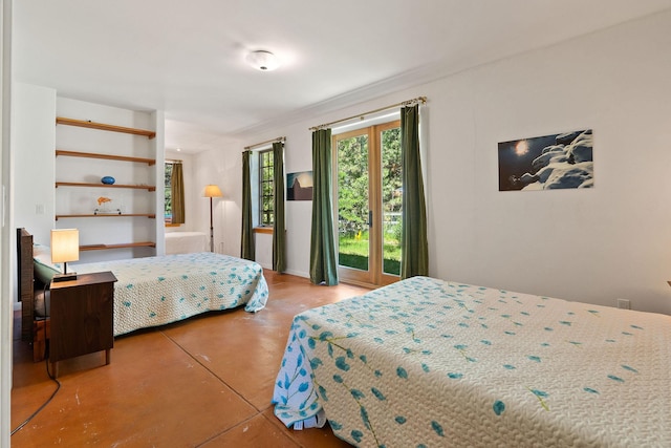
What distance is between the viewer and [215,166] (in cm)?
736

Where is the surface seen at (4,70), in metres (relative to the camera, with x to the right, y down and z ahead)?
(-0.84, -0.39, 0.82)

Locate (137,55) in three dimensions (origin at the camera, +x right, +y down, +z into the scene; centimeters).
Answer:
(-195, -166, 316)

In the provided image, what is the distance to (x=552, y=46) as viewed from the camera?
2.87m

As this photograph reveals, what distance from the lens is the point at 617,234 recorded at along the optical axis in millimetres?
2629

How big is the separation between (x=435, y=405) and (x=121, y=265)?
366cm

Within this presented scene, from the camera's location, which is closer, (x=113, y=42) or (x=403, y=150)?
(x=113, y=42)

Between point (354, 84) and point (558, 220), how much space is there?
2.64 metres

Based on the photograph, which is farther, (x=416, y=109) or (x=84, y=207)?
(x=84, y=207)

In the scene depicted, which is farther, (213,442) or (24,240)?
(24,240)

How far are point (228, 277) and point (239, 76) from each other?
2.27 m

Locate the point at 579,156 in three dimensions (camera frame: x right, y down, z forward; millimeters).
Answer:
(2095, -577, 2760)

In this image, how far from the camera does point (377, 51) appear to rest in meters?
3.11

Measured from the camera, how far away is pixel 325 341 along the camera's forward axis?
5.29 feet

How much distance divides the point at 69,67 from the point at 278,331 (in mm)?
3551

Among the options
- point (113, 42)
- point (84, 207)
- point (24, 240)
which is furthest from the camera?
point (84, 207)

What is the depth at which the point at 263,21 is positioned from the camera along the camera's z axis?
8.51 feet

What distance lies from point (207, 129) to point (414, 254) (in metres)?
4.55

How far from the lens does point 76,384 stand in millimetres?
2094

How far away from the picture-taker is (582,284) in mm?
2793

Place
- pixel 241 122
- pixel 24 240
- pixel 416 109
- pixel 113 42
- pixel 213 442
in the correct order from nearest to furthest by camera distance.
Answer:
pixel 213 442 → pixel 24 240 → pixel 113 42 → pixel 416 109 → pixel 241 122

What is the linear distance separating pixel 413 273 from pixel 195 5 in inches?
128

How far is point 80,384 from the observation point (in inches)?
82.4
